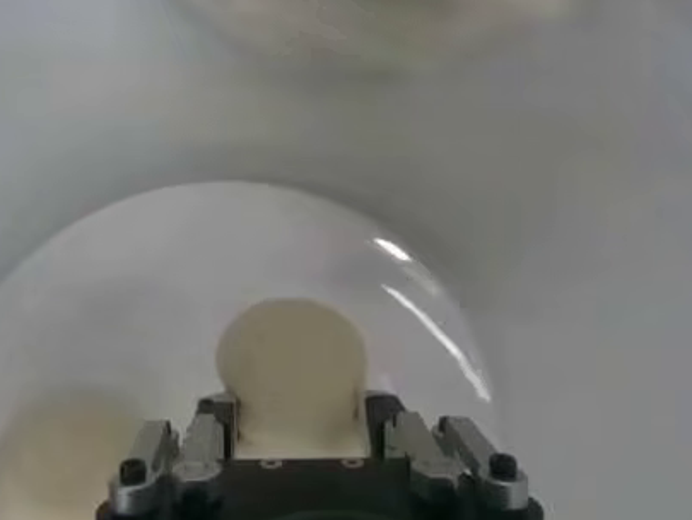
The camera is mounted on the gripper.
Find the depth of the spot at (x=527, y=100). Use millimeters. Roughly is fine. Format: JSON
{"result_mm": 368}
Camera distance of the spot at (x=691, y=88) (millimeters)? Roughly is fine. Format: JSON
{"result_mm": 402}
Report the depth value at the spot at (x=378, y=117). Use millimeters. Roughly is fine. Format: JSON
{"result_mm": 340}
